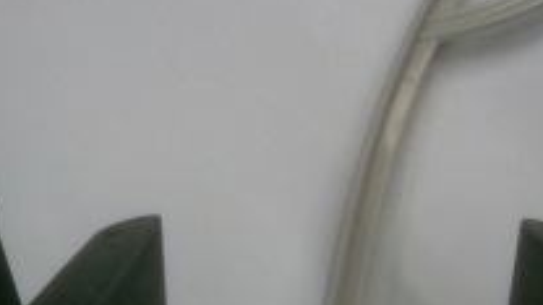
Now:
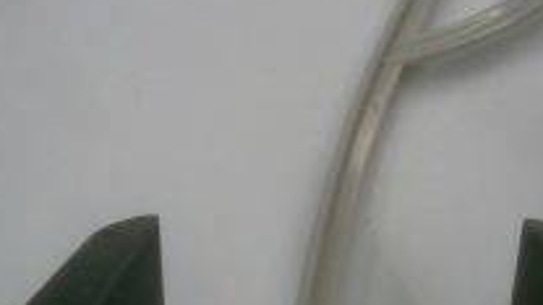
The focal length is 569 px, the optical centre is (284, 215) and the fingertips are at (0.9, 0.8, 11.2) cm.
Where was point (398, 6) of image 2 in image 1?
out of view
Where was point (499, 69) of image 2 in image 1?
[534, 46]
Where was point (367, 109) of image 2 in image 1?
[400, 85]
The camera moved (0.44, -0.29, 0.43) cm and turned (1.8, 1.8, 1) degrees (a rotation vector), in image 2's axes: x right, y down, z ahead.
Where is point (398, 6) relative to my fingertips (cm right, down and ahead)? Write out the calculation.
In image 1: out of view, so can't triangulate
Estimated depth: about 18.1 cm
Right of the camera = (x - centre x) * depth / focal length = (398 - 284) * 18.1 / 569 = 3.6 cm
Down from the camera = (y - centre y) * depth / focal length = (6 - 215) * 18.1 / 569 = -6.6 cm
Offset = (right, down, depth) - fingertips = (3.6, -6.6, 18.1) - (0.9, 0.8, 11.2) = (2.7, -7.4, 6.9) cm
Between the fingers? no
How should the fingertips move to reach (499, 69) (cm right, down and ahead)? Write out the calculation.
In image 1: (534, 46)
Lens distortion: small
Corrected for the turn = (534, 46) rotated by (-1.8, -1.8, -1) degrees = (508, 63)
Parallax in x = 508 - 499 = 9 px, too small to triangulate
Estimated depth: about 17.2 cm
Right of the camera = (x - centre x) * depth / focal length = (499 - 284) * 17.2 / 569 = 6.5 cm
Down from the camera = (y - centre y) * depth / focal length = (69 - 215) * 17.2 / 569 = -4.4 cm
Offset = (right, down, depth) - fingertips = (6.5, -4.4, 17.2) - (0.9, 0.8, 11.2) = (5.6, -5.2, 6.0) cm
Between the fingers? no
